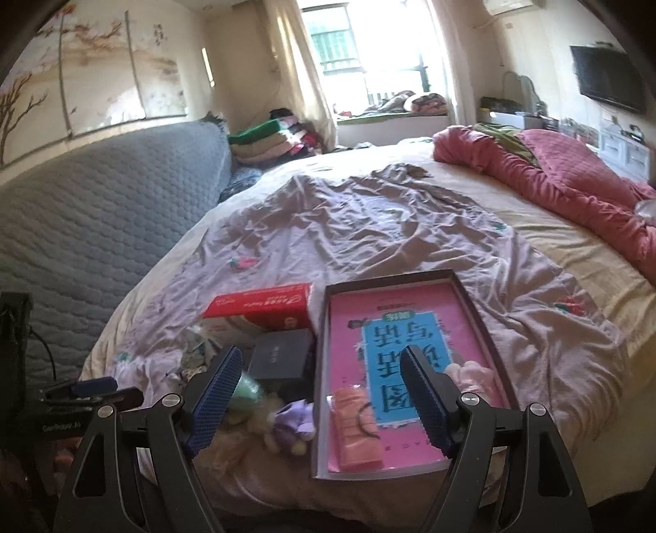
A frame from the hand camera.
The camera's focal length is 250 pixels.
What's the distance from my viewpoint to the spot at (461, 142)?
Answer:
Approximately 0.886 metres
In terms of depth, which comes first from the camera: the spot at (310, 362) or the spot at (361, 434)?
Answer:
The spot at (361, 434)
What's the depth to the spot at (533, 206)?
Answer:
Approximately 0.583 metres
Please tell me whether the spot at (200, 194) or the spot at (271, 431) is farther from the camera.
Answer:
The spot at (200, 194)
From the camera, how far is the spot at (404, 330)?
Answer:
Approximately 0.351 metres
